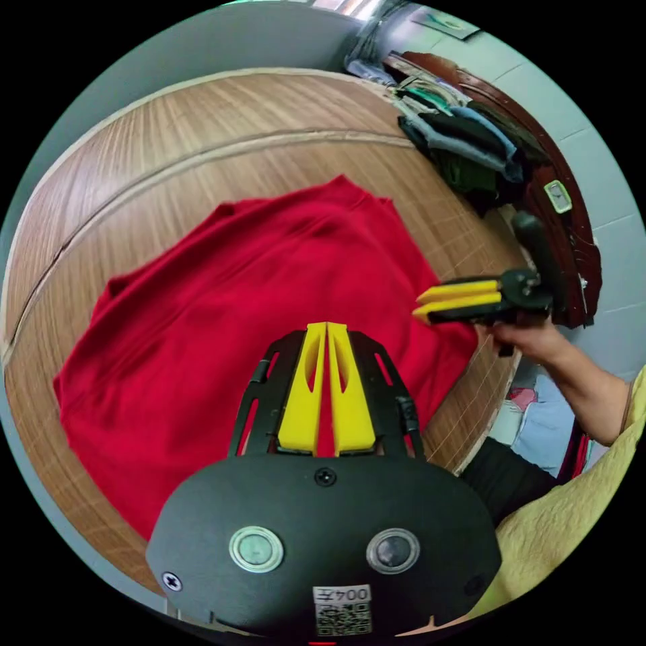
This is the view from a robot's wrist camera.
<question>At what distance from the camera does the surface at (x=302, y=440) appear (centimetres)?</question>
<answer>Approximately 6.2 cm.</answer>
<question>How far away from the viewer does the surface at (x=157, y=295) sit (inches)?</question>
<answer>Roughly 6.2 in from the viewpoint.</answer>
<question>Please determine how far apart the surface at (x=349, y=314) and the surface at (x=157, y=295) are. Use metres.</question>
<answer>Close to 0.223 m.</answer>
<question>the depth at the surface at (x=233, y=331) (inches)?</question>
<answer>Looks like 7.2 in.</answer>
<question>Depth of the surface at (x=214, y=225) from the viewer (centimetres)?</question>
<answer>19.0 cm.</answer>
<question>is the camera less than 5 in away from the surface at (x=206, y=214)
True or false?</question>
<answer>false</answer>
